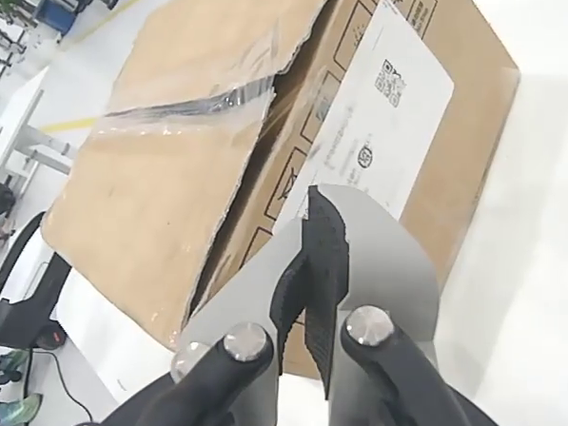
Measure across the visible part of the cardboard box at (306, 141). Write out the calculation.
Physical size ≈ 29.1 cm
Opposite edges: (86, 277), (490, 29)
Size in the image = √((490 − 86)² + (277 − 29)²) = 474 px
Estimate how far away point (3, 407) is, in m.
2.095
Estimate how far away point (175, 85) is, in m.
0.296
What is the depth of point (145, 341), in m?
0.536
